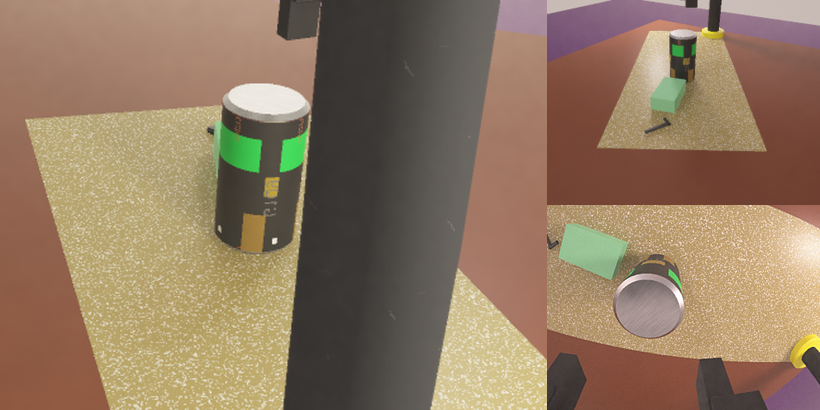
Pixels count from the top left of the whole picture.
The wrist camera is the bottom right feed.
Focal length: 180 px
finger alignment to the hex key (cm) = left 18.5 and up 7.6
Up/down to aim the fingers at the block (camera frame) = up
the block left/right of gripper = left
the block z-depth (cm) = 22.8
the hex key distance along gripper axis (cm) = 18.8
